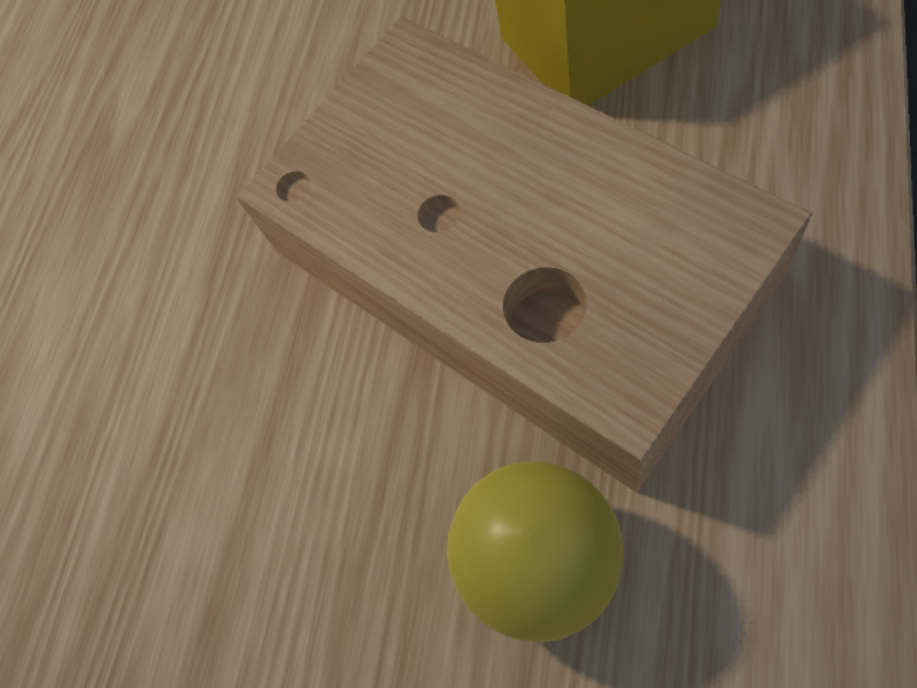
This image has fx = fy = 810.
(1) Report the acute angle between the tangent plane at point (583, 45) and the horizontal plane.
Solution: 90°
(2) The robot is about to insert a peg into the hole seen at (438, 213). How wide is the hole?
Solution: 1.7cm
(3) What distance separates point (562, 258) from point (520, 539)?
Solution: 10.6cm
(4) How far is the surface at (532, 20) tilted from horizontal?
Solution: 90°
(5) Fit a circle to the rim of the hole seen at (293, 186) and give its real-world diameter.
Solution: 1.5cm
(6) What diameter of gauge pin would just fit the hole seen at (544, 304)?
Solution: 3.0cm
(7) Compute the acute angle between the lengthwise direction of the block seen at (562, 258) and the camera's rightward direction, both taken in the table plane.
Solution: 38°
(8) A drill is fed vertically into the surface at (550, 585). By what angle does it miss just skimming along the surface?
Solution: 55°
